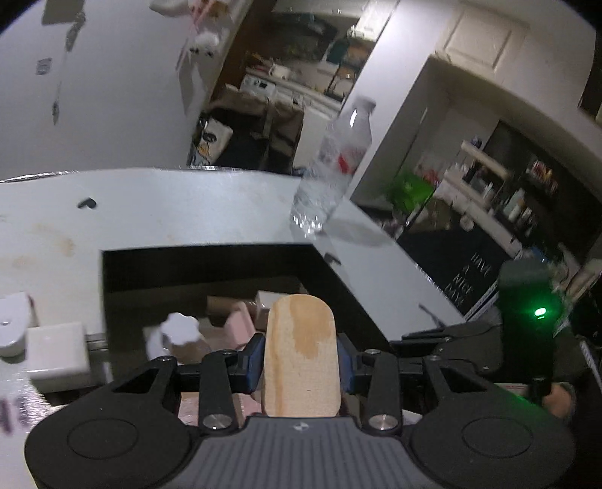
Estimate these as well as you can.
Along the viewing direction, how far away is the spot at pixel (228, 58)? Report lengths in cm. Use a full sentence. In camera coordinates, the spot at pixel (228, 58) has a depth of 225.9 centimetres.
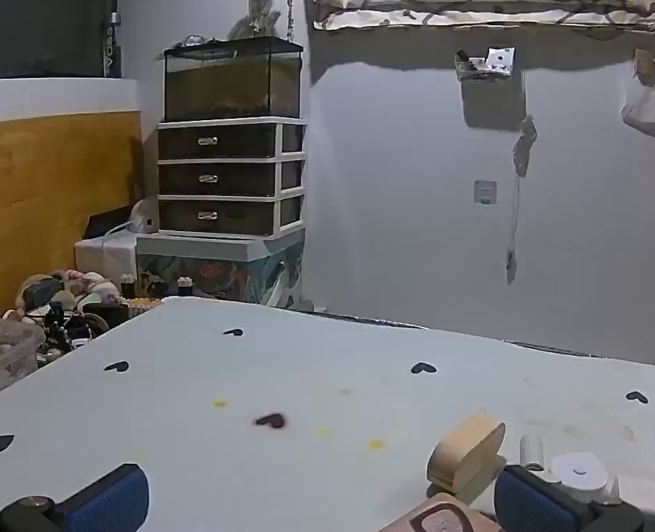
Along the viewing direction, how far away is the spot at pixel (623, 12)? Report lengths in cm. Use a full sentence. In camera coordinates, the spot at pixel (623, 12) has a depth of 96.2 centimetres.
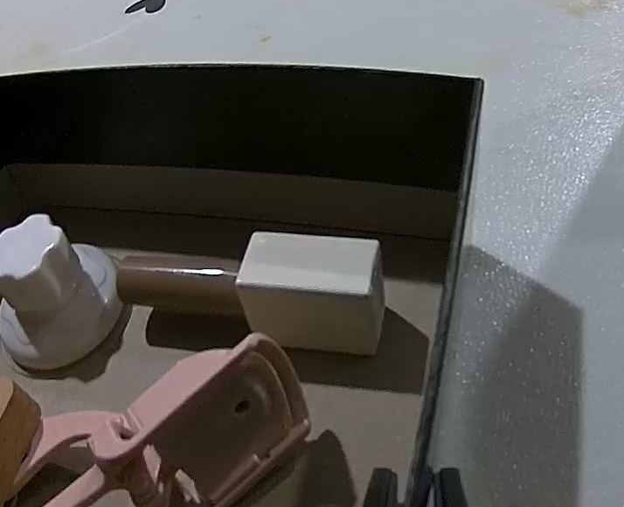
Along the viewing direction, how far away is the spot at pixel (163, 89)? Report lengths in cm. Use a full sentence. In camera coordinates, the spot at pixel (163, 89) has a depth of 20.7 centimetres.
